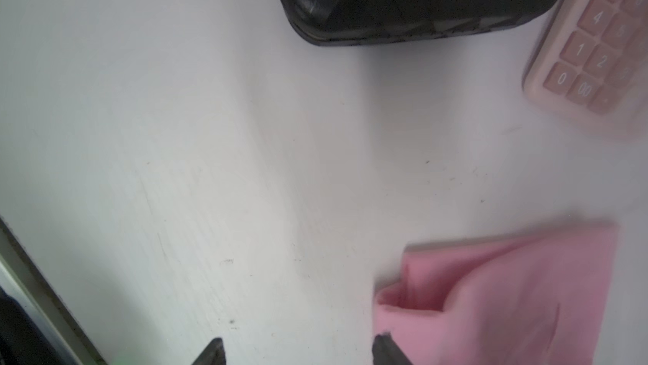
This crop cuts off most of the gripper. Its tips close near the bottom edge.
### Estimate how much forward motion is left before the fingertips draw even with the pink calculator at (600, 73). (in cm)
Measured along the approach axis, the fingertips are short of the pink calculator at (600, 73) by 12.9cm.

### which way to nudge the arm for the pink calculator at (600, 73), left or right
To reach the pink calculator at (600, 73), the hand has to go right.

